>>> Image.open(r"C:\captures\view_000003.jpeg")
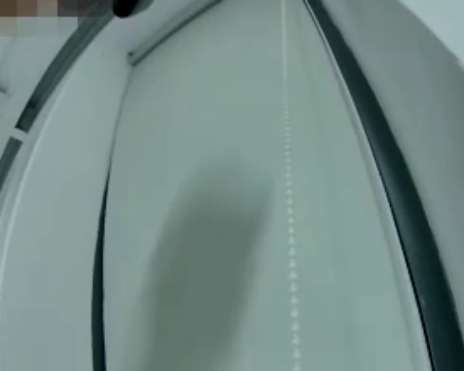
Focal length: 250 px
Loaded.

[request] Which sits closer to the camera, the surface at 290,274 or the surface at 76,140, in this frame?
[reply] the surface at 290,274
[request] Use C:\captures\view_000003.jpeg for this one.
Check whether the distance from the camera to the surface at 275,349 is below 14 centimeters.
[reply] no
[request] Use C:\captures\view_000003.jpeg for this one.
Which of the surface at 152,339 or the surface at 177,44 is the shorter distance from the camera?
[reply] the surface at 152,339
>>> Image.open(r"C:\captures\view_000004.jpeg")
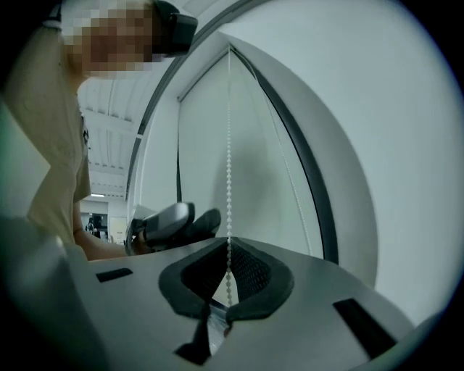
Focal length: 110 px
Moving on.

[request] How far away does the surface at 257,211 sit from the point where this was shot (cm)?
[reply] about 37.3 centimeters
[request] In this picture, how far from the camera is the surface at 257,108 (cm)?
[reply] about 41.1 centimeters
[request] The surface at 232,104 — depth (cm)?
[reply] about 50.6 centimeters
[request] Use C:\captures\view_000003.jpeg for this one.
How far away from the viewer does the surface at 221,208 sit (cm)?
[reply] about 48.2 centimeters
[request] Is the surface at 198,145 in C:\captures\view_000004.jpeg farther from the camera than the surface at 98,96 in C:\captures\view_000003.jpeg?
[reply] no
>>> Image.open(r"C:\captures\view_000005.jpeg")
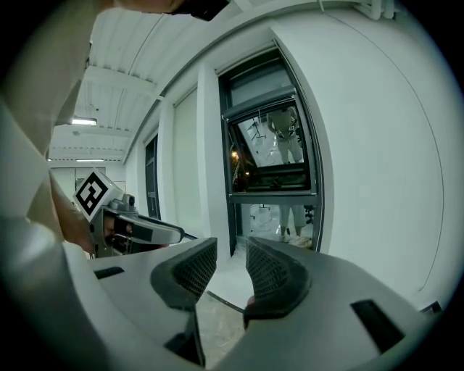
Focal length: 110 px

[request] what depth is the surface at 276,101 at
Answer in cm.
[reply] about 73.0 centimeters
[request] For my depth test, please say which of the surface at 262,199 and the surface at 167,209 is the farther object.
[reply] the surface at 167,209
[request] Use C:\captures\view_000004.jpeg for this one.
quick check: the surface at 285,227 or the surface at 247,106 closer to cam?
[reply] the surface at 285,227
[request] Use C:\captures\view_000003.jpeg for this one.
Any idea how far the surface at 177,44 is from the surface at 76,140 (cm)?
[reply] about 50.0 centimeters
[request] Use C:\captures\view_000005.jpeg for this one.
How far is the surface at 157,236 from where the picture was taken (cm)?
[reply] about 13.9 centimeters
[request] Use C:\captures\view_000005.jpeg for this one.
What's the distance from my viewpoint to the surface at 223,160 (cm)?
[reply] about 100.5 centimeters
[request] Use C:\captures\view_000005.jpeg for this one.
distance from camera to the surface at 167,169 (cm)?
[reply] about 140.8 centimeters
